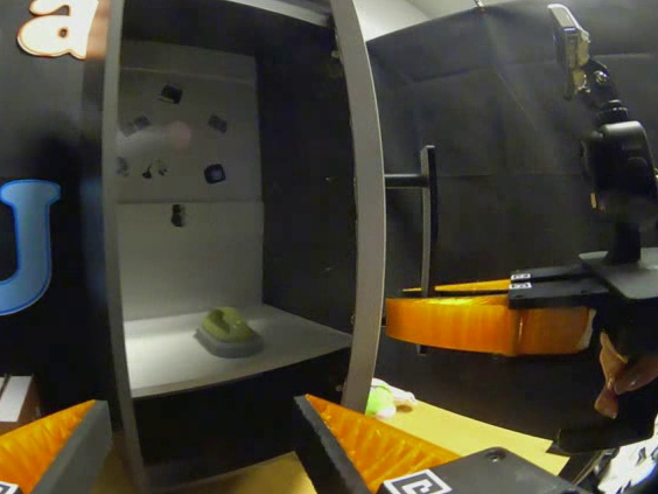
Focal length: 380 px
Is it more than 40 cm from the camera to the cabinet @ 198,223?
yep
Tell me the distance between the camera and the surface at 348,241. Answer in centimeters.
60.5 cm
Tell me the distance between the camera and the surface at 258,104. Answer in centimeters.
76.2 cm
